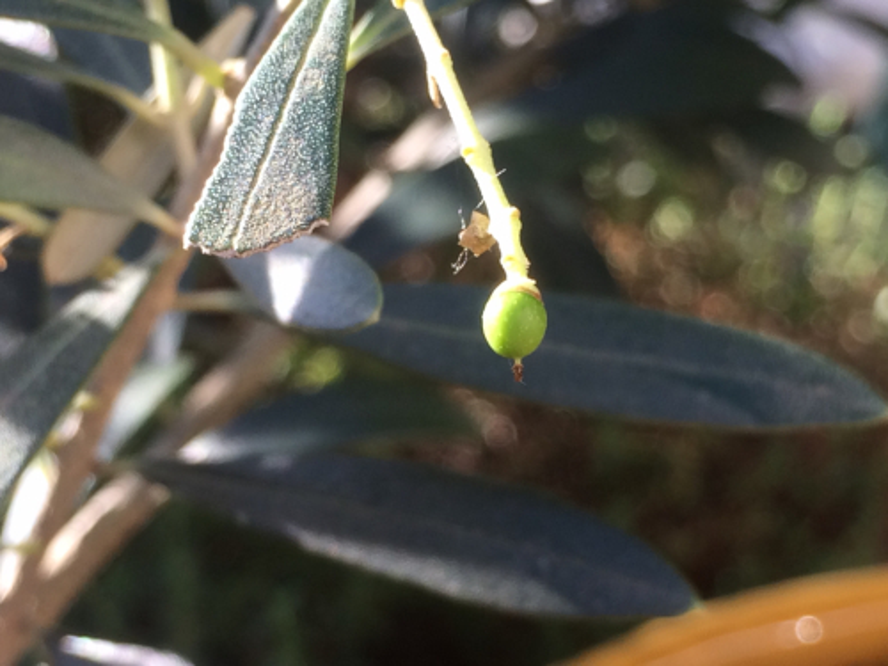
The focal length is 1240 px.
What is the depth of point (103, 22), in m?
0.093
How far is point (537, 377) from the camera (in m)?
0.108
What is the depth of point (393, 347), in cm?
11.0
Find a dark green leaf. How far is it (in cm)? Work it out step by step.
Position in the image: (443, 530)
Endpoints: (150, 466), (693, 599)
Apparent size = √((693 - 150)² + (599 - 466)²) = 559 px
Real size ≈ 5.2 cm
Depth = focal length · real size / apparent size = 1240 · 5.2 / 559 = 11.5 cm
